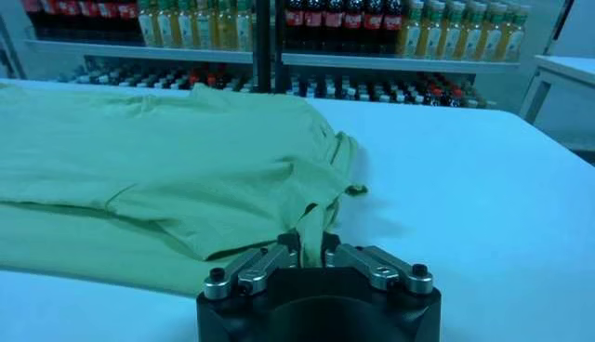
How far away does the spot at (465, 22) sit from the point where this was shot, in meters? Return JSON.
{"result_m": 1.27}
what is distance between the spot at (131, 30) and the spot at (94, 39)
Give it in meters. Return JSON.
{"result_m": 0.17}
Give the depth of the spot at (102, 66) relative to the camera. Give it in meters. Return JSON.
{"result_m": 1.37}
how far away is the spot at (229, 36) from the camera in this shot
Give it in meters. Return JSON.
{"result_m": 1.28}
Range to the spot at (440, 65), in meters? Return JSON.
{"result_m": 1.31}
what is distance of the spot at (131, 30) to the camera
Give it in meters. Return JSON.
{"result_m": 1.33}
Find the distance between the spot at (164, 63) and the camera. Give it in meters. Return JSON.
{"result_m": 1.38}
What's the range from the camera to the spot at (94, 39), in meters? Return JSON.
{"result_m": 1.34}
